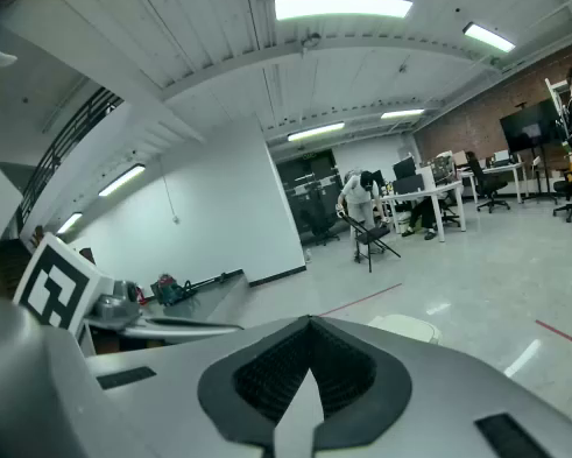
<question>distance the point at (x=207, y=246) and the point at (x=408, y=273)
Give it in meters. Return JSON.</question>
<answer>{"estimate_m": 3.05}</answer>
<question>Could you estimate how far the point at (x=203, y=203) is from the camera, in meters? Return JSON.</question>
<answer>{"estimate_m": 2.98}</answer>
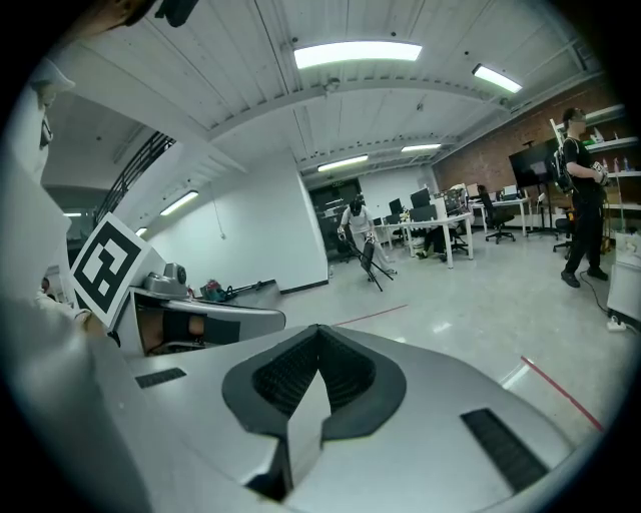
<question>distance the point at (x=193, y=209) and the point at (x=417, y=157)
Give it in meters. Return JSON.</question>
<answer>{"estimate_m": 6.78}</answer>
<question>Could you estimate how far the point at (x=400, y=251) is from the camera, in meters? Return JSON.</question>
<answer>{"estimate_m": 3.68}</answer>
